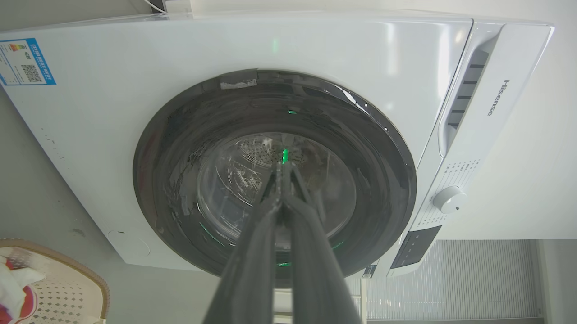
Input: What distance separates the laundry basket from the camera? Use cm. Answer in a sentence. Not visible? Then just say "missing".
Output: The camera's distance to the laundry basket comes out to 39.1cm.
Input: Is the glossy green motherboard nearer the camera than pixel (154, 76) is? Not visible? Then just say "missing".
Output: missing
